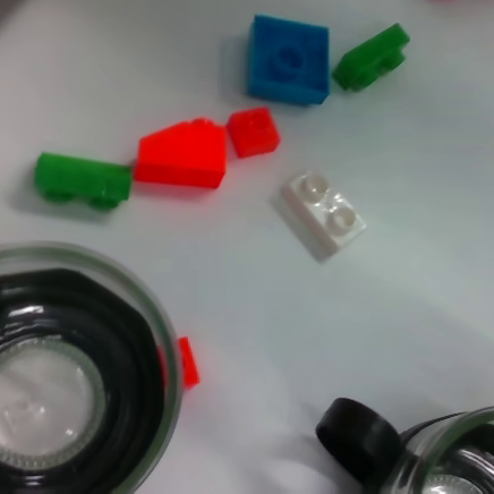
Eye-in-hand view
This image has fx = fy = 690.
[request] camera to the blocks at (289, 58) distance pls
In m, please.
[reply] 0.277 m from the camera.
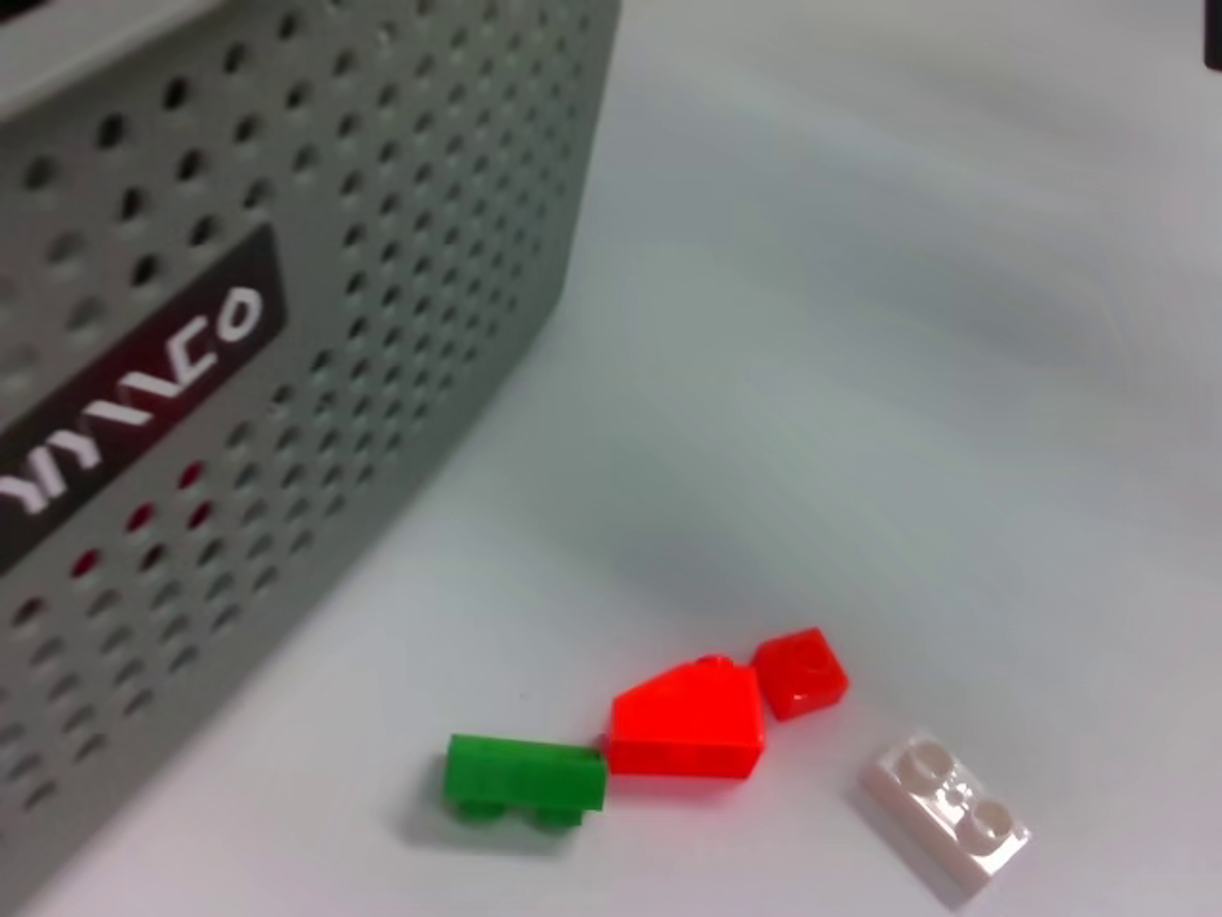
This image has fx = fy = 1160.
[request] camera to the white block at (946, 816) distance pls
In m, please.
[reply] 0.238 m from the camera.
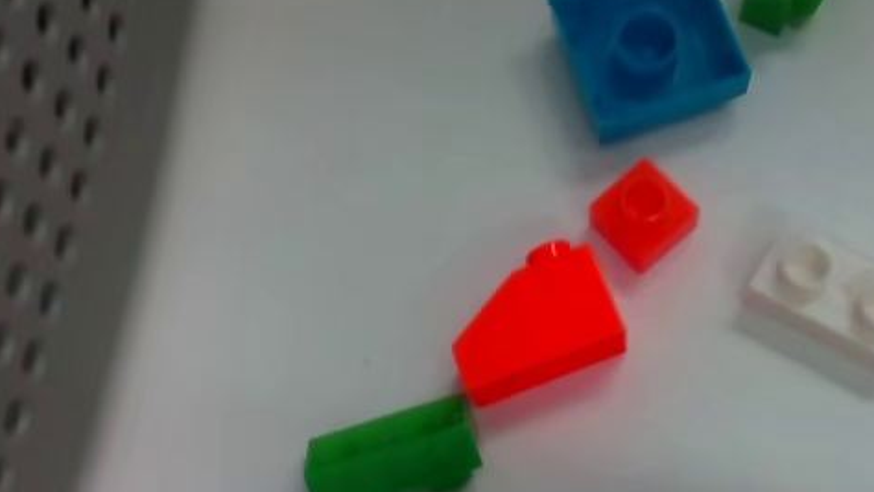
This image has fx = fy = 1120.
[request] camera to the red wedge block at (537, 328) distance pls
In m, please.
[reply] 0.207 m from the camera.
